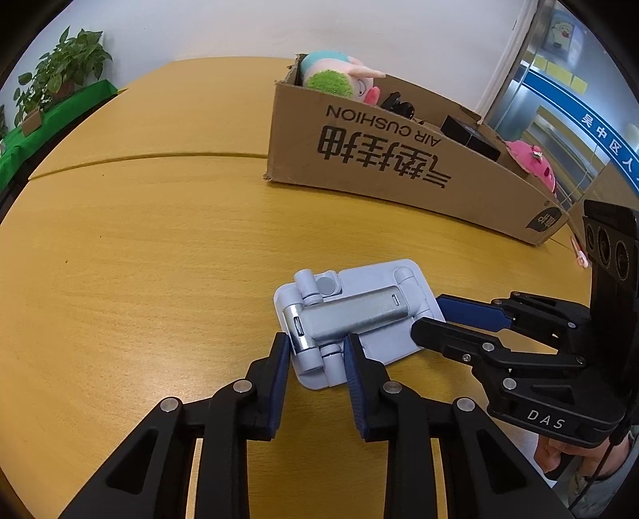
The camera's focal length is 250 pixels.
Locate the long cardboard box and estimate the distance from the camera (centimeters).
(380, 160), 19 centimeters
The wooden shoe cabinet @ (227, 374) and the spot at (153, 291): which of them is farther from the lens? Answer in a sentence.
This image doesn't seem to have a wooden shoe cabinet in it.
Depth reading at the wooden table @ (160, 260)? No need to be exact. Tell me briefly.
Roughly 15 centimeters from the viewpoint.
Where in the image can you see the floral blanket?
I don't see the floral blanket anywhere in the frame.
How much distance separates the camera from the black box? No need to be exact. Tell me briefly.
Maybe 34 centimeters.
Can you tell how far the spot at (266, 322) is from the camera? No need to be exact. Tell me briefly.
Depth: 14 centimeters.
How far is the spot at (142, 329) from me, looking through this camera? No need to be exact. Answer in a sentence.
I'd say 12 centimeters.
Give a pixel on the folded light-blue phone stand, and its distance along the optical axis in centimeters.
(360, 315), 13 centimeters
